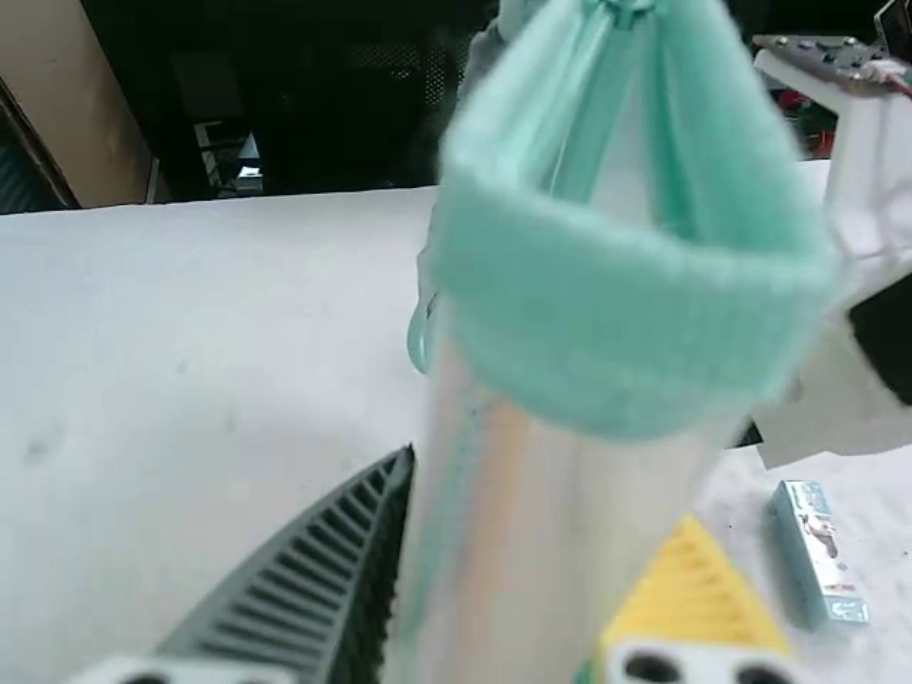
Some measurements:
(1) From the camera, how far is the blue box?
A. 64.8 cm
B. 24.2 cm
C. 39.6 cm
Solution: B
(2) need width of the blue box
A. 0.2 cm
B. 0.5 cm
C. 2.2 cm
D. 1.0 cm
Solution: C
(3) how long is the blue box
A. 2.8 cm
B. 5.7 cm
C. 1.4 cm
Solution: B
